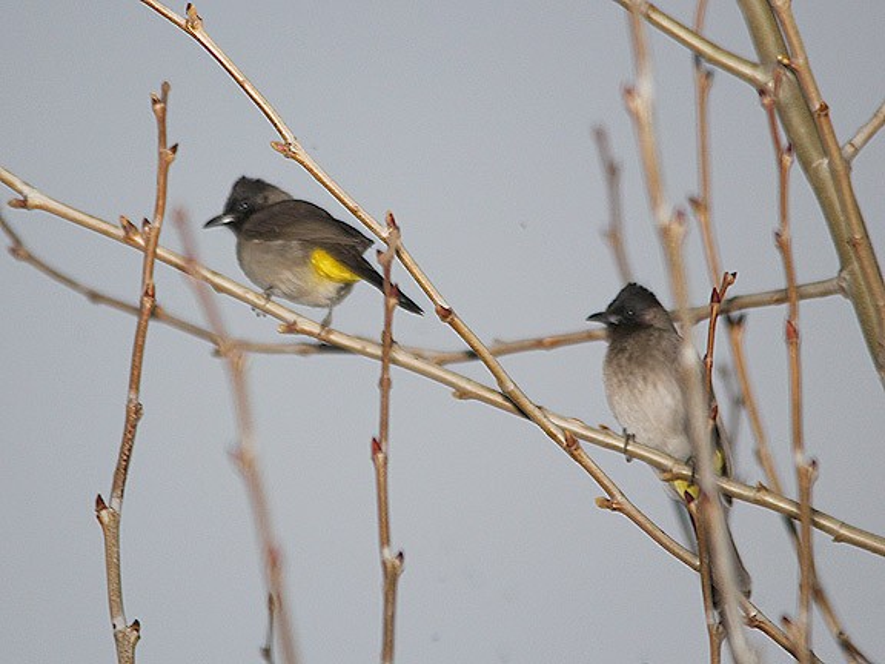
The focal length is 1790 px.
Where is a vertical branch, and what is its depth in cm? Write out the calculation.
Location: (381, 449)
Endpoints: (384, 661), (387, 215)
Size in pixels = √((387 − 384)² + (661 − 215)²) = 446 px
Real size ≈ 33.0 cm
Distance = focal length × real size ÷ size in pixels = 1790 × 33.0 ÷ 446 = 132.4 cm
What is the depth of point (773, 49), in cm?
159.7
